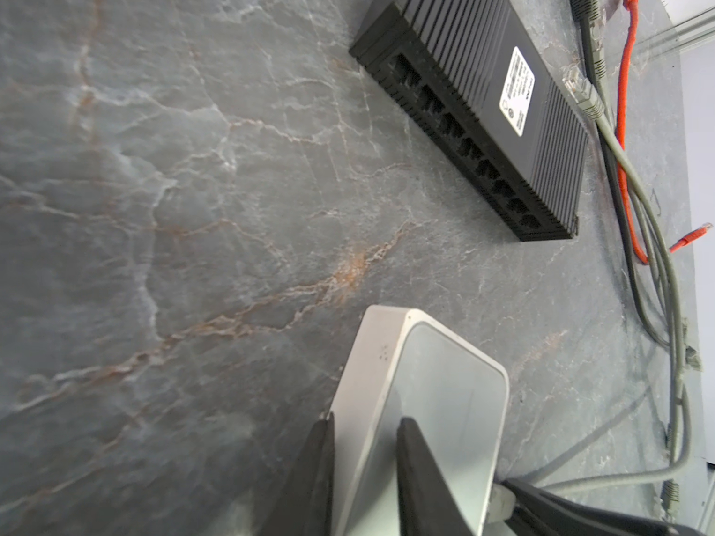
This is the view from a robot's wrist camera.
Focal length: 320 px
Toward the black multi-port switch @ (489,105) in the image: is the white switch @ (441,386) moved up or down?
Up
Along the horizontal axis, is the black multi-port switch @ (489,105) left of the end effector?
Nope
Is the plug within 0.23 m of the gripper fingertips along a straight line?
Yep
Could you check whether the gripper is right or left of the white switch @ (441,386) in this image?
Left
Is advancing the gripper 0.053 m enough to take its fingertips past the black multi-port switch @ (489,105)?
Nope
